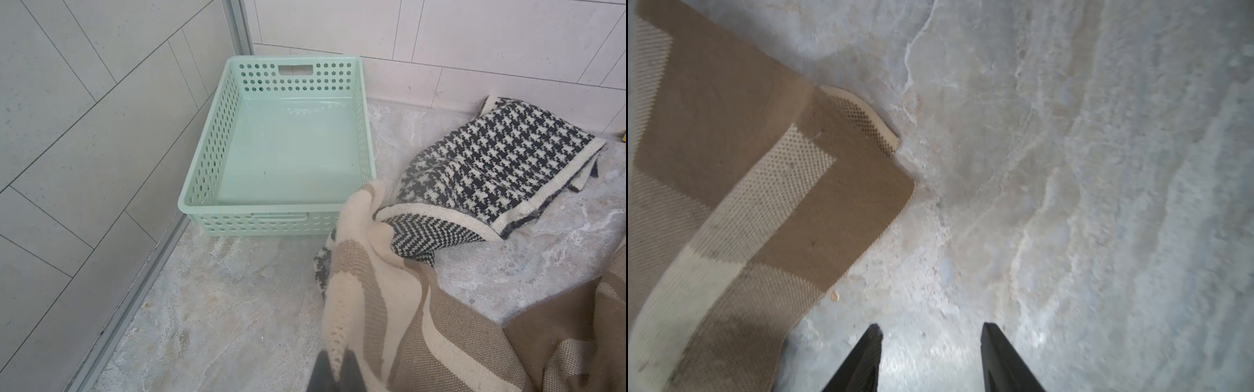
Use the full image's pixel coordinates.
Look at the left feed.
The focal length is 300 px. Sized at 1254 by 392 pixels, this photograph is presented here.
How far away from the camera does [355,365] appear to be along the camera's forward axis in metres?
0.083

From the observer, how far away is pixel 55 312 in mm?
368

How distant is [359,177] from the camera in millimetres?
476

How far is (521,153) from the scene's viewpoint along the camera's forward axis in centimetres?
46.4

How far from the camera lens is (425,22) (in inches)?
18.91

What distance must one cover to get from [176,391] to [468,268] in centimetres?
37.1

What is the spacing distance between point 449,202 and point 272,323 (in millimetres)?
270

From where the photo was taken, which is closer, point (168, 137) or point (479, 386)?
point (479, 386)

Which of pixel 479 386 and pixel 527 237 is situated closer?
pixel 479 386

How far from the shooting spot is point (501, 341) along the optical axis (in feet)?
1.053

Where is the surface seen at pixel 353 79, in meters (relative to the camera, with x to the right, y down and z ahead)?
(0.080, -0.210, 0.562)

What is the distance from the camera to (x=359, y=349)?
93 millimetres

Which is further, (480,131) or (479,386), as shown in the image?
(480,131)

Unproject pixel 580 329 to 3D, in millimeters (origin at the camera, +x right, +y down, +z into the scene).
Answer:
(300, 139, 310)

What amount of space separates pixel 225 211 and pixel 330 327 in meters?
0.297

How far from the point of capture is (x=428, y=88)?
22.18 inches

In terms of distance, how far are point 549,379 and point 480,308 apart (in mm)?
87
